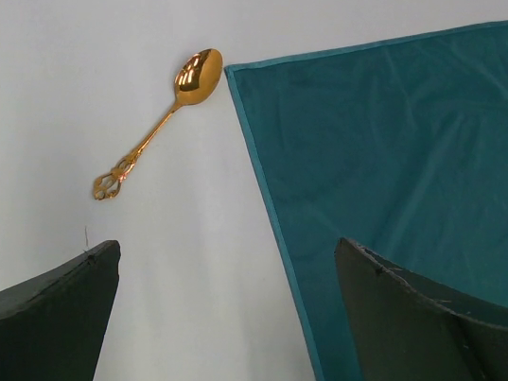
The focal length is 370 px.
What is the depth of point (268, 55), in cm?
44.6
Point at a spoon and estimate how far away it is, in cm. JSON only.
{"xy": [157, 130], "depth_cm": 39.5}
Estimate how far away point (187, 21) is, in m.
0.43
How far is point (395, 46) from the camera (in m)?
0.49
